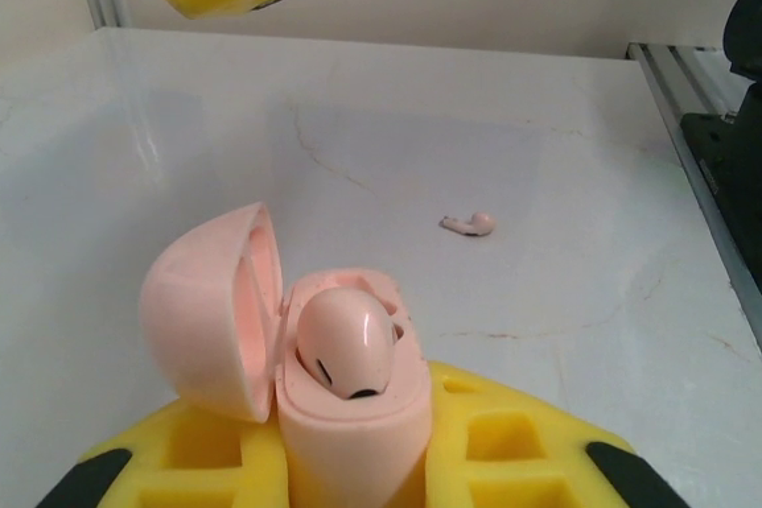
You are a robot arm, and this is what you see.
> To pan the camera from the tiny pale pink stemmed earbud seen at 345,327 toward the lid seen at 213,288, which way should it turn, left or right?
left
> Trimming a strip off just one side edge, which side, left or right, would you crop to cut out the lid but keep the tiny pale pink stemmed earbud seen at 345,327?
left
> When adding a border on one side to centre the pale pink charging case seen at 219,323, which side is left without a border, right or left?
right
